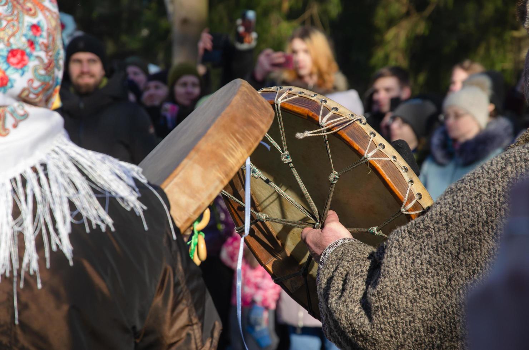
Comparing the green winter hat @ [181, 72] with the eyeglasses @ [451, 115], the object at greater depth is the green winter hat.
